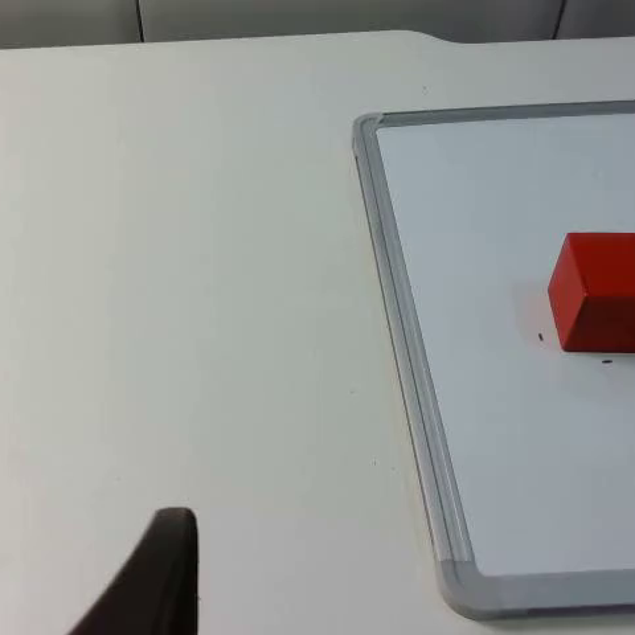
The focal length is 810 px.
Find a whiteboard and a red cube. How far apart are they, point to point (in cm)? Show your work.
Whiteboard: at (547, 437), depth ≈ 44.3 cm
Red cube: at (603, 278), depth ≈ 44.1 cm
Offset in the image plane ≈ 9.1 cm
Depth offset = 44.3 − 44.1 = 0.2 cm
Straight-line distance = √(offset in the image plane² + depth offset²) = √(9.1² + 0.2²) = 9.1 cm
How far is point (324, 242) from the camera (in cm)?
56.0
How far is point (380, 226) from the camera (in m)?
0.561
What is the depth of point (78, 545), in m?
0.418
